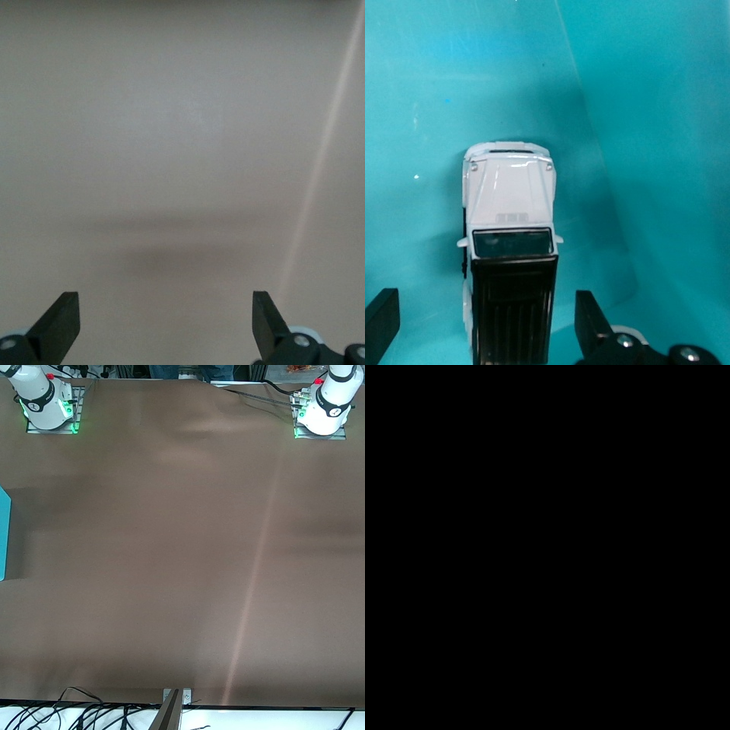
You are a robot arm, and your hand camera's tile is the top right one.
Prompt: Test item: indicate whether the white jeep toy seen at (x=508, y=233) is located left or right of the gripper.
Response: right

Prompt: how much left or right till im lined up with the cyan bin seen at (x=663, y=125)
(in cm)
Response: 7.4cm right

